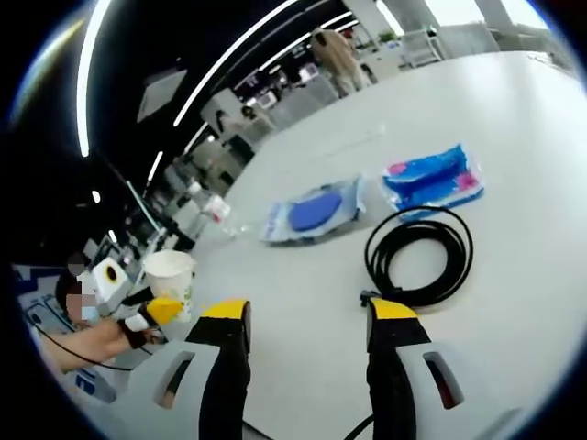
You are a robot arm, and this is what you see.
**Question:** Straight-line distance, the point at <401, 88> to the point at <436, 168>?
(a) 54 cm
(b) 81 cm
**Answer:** a

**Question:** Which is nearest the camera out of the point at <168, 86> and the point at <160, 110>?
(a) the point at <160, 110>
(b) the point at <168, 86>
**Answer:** b

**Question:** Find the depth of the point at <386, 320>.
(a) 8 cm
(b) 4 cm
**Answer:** a

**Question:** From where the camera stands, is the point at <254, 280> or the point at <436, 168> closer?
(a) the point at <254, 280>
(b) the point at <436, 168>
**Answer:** b

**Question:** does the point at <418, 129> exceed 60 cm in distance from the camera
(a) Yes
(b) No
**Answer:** b

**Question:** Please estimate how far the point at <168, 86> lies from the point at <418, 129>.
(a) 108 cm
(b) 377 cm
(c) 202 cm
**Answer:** b

